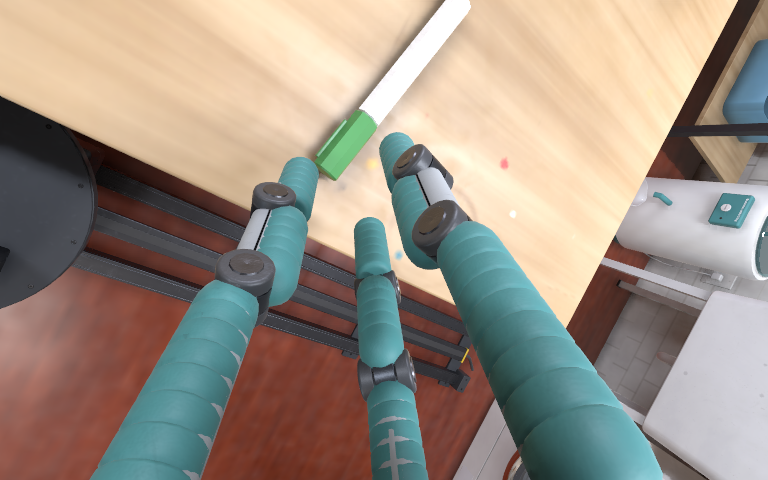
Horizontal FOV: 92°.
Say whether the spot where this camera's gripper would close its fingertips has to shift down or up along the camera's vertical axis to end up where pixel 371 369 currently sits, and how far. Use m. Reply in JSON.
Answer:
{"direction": "down", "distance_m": 0.062}

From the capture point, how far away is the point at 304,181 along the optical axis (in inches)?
5.83

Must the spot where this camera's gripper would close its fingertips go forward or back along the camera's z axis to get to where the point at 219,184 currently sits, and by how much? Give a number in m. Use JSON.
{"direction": "forward", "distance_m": 0.042}

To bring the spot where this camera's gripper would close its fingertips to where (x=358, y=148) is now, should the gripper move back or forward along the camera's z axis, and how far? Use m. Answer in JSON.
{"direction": "forward", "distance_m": 0.057}

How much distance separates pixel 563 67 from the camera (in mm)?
294

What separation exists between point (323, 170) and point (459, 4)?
0.434ft

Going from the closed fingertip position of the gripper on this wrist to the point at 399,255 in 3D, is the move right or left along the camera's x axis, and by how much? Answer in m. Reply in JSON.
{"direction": "right", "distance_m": 0.023}

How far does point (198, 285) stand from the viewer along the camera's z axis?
101.5 centimetres

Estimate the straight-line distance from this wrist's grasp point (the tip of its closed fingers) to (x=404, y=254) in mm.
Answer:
112

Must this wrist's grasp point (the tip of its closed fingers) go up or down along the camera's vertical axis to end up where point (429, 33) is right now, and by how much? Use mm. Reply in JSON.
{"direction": "up", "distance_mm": 106}

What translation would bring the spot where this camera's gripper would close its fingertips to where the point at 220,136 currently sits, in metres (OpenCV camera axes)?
(-0.077, -0.038, 0.037)

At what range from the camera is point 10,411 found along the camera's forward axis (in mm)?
909

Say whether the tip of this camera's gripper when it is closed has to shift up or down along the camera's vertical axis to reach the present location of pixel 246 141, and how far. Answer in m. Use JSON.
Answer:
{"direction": "up", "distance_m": 0.037}

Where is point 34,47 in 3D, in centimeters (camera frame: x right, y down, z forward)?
(-15.4, -8.5, 16.4)

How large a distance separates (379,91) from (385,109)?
1.1 centimetres

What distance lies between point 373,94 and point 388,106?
11 mm

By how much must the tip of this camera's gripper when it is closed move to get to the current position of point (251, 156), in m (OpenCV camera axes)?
(-0.063, -0.029, 0.046)

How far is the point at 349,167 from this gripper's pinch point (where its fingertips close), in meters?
0.078

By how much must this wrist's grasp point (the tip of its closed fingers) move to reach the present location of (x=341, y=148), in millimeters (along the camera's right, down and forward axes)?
(-13, -35, 51)

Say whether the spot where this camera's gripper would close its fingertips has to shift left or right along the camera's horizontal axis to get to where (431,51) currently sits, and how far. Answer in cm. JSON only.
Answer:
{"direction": "right", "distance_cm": 4.1}
